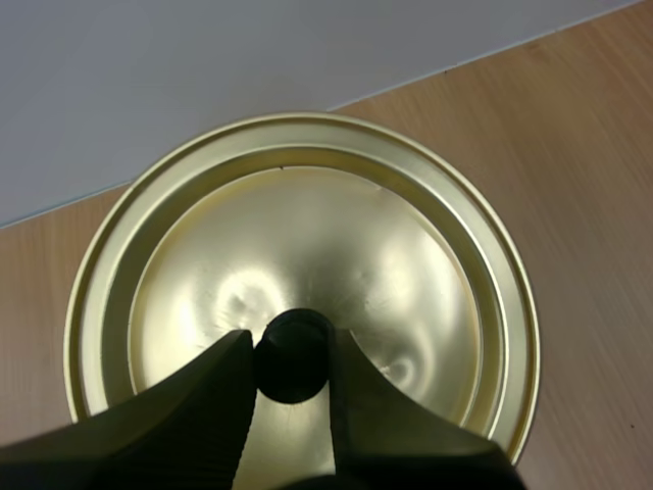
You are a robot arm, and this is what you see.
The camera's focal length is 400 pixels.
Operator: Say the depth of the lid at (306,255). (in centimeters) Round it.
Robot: approximately 17 centimeters
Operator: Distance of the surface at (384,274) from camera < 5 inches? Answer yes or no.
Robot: no
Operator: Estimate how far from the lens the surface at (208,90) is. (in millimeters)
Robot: approximately 252 millimeters
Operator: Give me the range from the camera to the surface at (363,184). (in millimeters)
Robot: approximately 172 millimeters
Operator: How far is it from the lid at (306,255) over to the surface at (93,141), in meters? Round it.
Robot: approximately 0.19 meters
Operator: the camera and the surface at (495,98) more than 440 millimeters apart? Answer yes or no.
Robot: no
